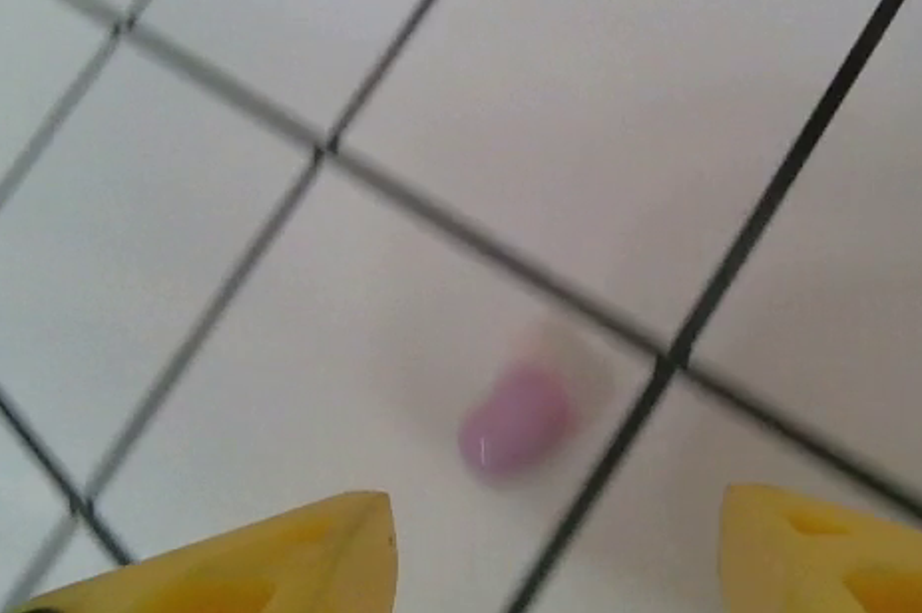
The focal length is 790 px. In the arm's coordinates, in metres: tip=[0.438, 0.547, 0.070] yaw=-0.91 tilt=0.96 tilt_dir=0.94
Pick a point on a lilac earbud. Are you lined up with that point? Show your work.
Lilac earbud: at (516, 420)
Spot straight below the gripper: (654, 551)
Gap right in the image ~ -0.023 m
Gap up in the image ~ 0.023 m
Image right, in the arm's axes = (cos(yaw), sin(yaw)) = (cos(-0.91), sin(-0.91)) = (0.614, -0.790)
Image up, in the arm's axes = (-sin(yaw), cos(yaw)) = (0.790, 0.614)
Move = gap right * image right + gap up * image up = -0.023 * (0.614, -0.790) + 0.023 * (0.790, 0.614) = (0.004, 0.032) m
New position = tip + move = (0.438, 0.547) + (0.004, 0.032) = (0.442, 0.579) m
Distance to move = sqrt(0.004**2 + 0.032**2) = 0.032 m
Lined up (within 0.02 m)? 0.032 >= 0.02, so no
